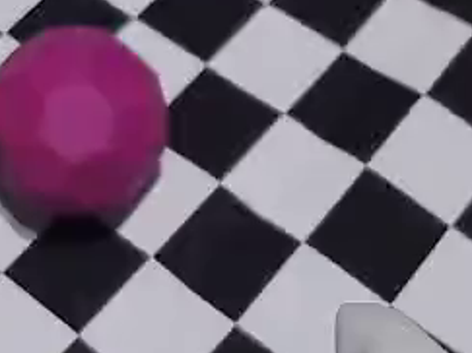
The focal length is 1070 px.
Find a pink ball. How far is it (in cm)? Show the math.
Location: (74, 121)
Edges: (67, 25), (82, 218)
Size in pixels = sqrt((82 - 67)^2 + (218 - 25)^2) = 194 px
True size ≈ 3.5 cm
Depth = focal length * true size / size in pixels = 1070 * 3.5 / 194 = 19.3 cm
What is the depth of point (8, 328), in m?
0.191
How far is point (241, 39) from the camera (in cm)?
22.3
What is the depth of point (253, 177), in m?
0.207
